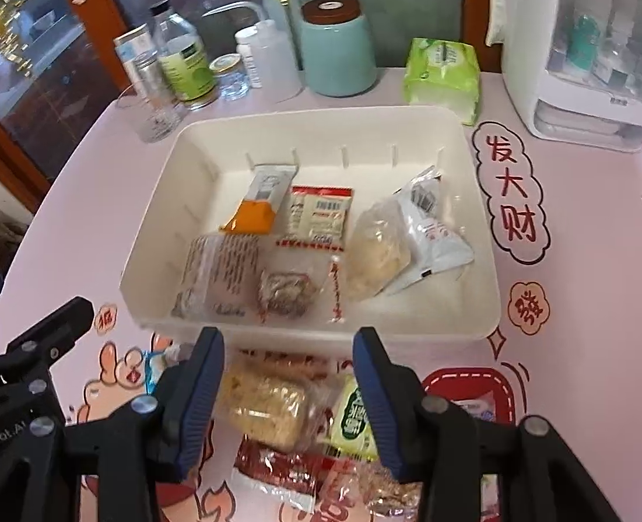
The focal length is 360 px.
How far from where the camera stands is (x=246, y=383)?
277 mm

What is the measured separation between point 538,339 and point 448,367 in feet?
0.317

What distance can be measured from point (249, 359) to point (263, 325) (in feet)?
0.108

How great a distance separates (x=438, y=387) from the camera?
286 mm

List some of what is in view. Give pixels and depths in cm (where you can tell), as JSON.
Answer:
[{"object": "white dispenser", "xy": [596, 46]}, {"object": "red packet", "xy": [281, 469], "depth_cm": 24.9}, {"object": "counter", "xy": [637, 308]}, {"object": "teal jar", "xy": [336, 46], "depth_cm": 41.0}, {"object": "green tissue pack", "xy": [444, 75], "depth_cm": 38.6}, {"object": "orange-and-white pack", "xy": [258, 209], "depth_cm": 35.1}]

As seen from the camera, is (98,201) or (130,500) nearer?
(130,500)

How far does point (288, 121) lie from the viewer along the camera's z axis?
361 millimetres

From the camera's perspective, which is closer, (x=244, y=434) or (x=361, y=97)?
(x=244, y=434)

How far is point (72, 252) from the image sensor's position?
41.8 centimetres

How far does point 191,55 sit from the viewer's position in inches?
17.50

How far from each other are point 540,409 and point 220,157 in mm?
445

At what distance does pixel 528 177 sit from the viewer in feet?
1.235

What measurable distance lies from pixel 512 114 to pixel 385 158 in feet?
0.746

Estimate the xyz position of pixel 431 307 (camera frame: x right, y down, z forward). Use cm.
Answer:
(10.2, 4.3, 31.8)

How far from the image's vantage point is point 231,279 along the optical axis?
313mm

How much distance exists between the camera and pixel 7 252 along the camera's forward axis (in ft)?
3.471

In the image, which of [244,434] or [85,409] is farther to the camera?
[85,409]

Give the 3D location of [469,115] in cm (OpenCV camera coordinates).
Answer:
(19.8, -18.7, 41.2)
